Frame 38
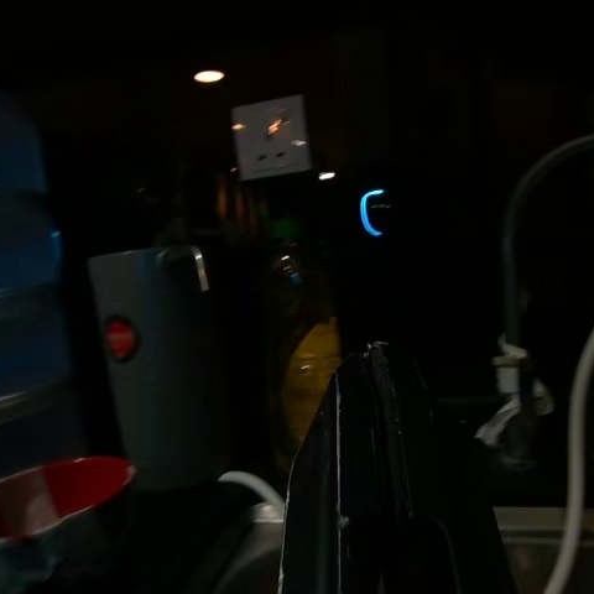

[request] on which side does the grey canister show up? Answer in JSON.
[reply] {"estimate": "left"}
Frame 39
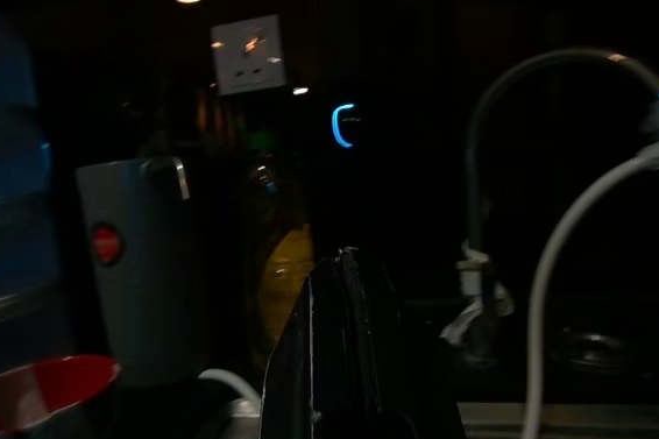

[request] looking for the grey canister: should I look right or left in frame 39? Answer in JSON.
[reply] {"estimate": "left"}
